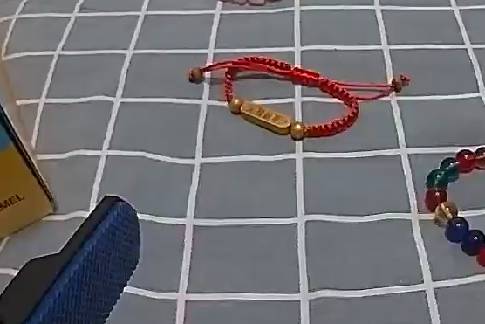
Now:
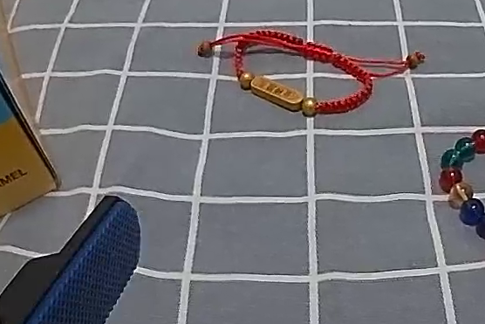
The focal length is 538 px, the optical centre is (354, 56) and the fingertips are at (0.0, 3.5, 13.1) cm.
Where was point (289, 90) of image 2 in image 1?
[278, 115]
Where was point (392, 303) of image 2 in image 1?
[381, 318]
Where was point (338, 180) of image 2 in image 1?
[327, 201]
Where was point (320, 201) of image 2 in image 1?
[310, 222]
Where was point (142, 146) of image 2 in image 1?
[136, 171]
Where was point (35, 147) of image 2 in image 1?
[32, 172]
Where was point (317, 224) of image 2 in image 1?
[307, 244]
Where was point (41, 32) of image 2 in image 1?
[35, 59]
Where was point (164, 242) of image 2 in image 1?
[160, 263]
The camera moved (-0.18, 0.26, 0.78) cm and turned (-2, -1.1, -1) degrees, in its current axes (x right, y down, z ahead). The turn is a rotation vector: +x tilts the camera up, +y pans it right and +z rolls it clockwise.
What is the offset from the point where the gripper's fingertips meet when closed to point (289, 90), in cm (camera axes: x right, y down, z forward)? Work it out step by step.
Match in image 1: (278, 115)
Lens distortion: small
Without the rotation = (278, 115) rotated by (2, 1.1, 1) degrees = (288, 95)
Shift in y = 95 - 90 = 5 px, too small to triangulate
Depth by eye: about 25.8 cm
Right of the camera = (x - centre x) * depth / focal length = (289 - 354) * 25.8 / 538 = -3.1 cm
Down from the camera = (y - centre y) * depth / focal length = (90 - 56) * 25.8 / 538 = 1.6 cm
From the fingertips = (right, down, depth) - fingertips = (-3.1, 1.6, 25.8) - (0.0, 3.5, 13.1) = (-3.1, -1.9, 12.7) cm
Would closing now pinch that exact spot? no
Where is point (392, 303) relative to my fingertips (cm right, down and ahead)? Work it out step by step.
Match in image 1: (381, 318)
Lens distortion: too large to triangulate
Depth by eye: about 18.3 cm
Right of the camera: about 1.4 cm
Down from the camera: about 9.1 cm
From the fingertips = (right, down, depth) - fingertips = (1.4, 9.1, 18.3) - (0.0, 3.5, 13.1) = (1.4, 5.6, 5.2) cm
Would closing now pinch that exact spot? no
